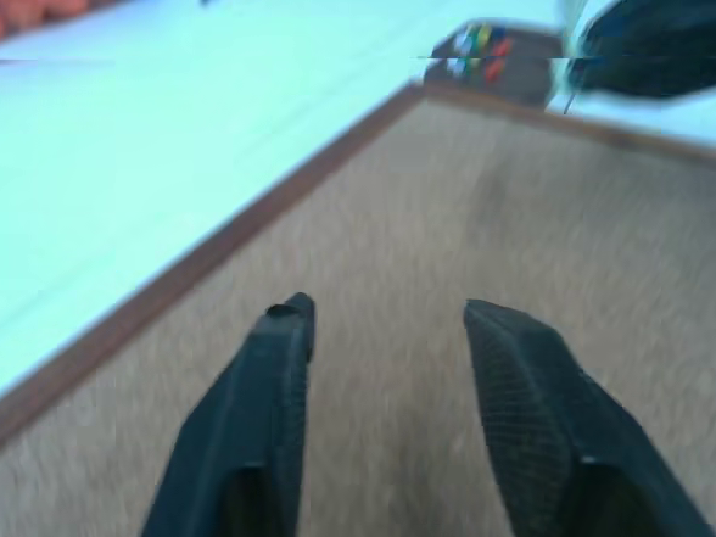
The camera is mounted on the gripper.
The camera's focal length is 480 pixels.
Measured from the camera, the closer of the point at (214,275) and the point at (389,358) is the point at (389,358).
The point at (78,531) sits 12.5 cm from the camera.
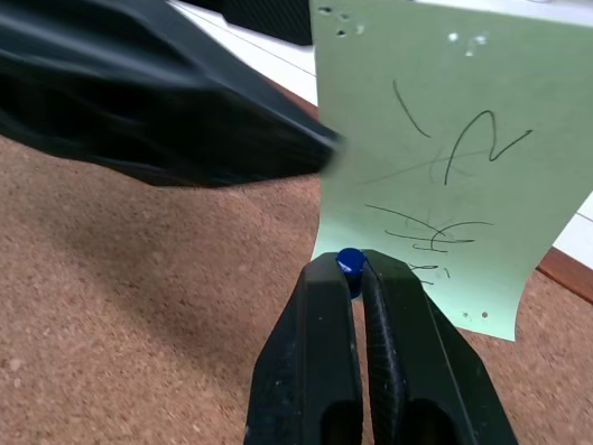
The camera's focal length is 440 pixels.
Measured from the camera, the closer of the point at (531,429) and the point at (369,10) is the point at (369,10).
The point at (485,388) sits 6.1 cm from the camera.
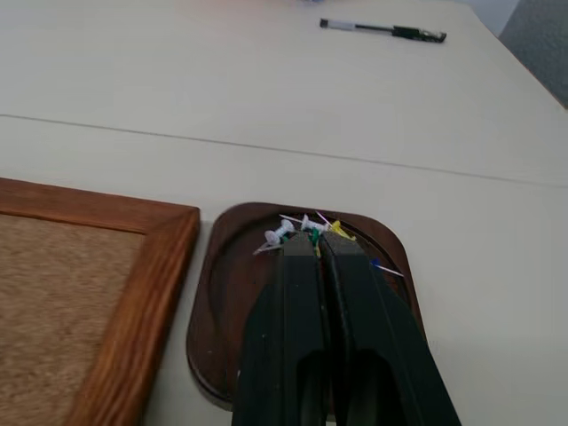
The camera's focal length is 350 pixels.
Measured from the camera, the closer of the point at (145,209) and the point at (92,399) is the point at (92,399).
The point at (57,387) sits 11.0 cm from the camera.
